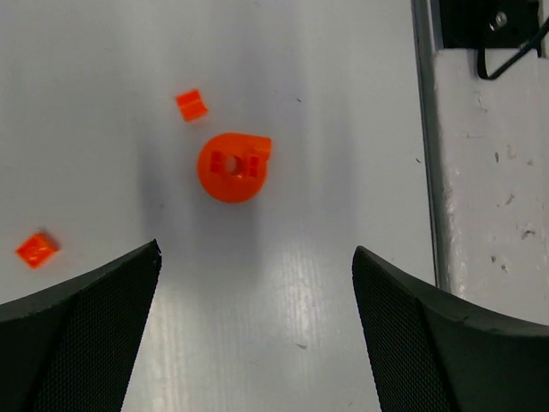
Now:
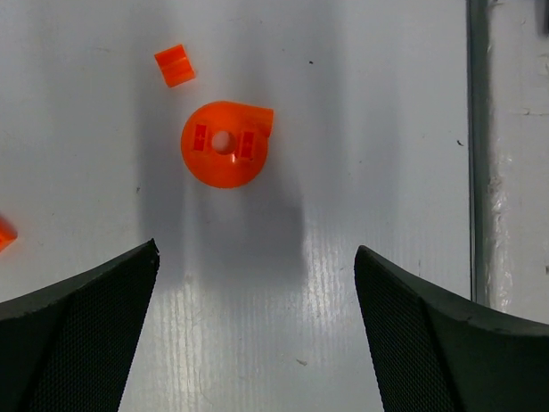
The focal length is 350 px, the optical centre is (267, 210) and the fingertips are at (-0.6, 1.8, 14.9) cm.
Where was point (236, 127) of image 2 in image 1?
[243, 152]
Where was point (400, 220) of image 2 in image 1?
[374, 223]
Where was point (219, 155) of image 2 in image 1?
[230, 175]
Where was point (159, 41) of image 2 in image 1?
[177, 86]
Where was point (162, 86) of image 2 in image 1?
[180, 121]
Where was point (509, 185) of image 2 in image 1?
[458, 192]
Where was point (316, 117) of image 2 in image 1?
[304, 143]
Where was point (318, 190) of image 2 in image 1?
[307, 201]
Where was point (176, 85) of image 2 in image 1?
[191, 120]
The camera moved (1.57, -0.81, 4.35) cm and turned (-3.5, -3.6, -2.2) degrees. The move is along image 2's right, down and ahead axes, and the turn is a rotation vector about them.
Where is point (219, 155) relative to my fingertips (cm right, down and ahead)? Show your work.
Match in image 1: (230, 175)
Lens distortion: small
With the camera's turn undone = (230, 175) rotated by (3.5, 3.6, 2.2) degrees = (254, 152)
Shift in x = 254 - 219 = 35 px
Pixels from centre = 254 - 267 = -13 px
Depth = (focal length * move right - pixels from centre * move ahead) / shift = (350 * 1.57 - (-13) * 4.35) / 35 = (549.5 - (-56.55)) / 35 = 606.05 / 35 = 17.3 cm
Right of the camera = (x - centre x) * depth / focal length = (219 - 267) * 17.3 / 350 = -2.4 cm
Down from the camera = (y - centre y) * depth / focal length = (155 - 210) * 17.3 / 350 = -2.7 cm
Offset = (right, down, depth) - fingertips = (-2.4, -2.7, 17.3) - (-0.6, 1.8, 14.9) = (-1.8, -4.5, 2.4) cm
Between the fingers? no
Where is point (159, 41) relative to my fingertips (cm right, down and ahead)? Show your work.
Match in image 1: (177, 86)
Lens distortion: small
With the camera's turn undone = (177, 86) rotated by (3.5, 3.6, 2.2) degrees = (203, 60)
Shift in x = 203 - 159 = 44 px
Pixels from centre = 203 - 267 = -64 px
Depth = (focal length * move right - pixels from centre * move ahead) / shift = (350 * 1.57 - (-64) * 4.35) / 44 = (549.5 - (-278.4)) / 44 = 827.9 / 44 = 18.8 cm
Right of the camera = (x - centre x) * depth / focal length = (159 - 267) * 18.8 / 350 = -5.8 cm
Down from the camera = (y - centre y) * depth / focal length = (41 - 210) * 18.8 / 350 = -9.1 cm
Offset = (right, down, depth) - fingertips = (-5.8, -9.1, 18.8) - (-0.6, 1.8, 14.9) = (-5.2, -10.9, 3.9) cm
Between the fingers? no
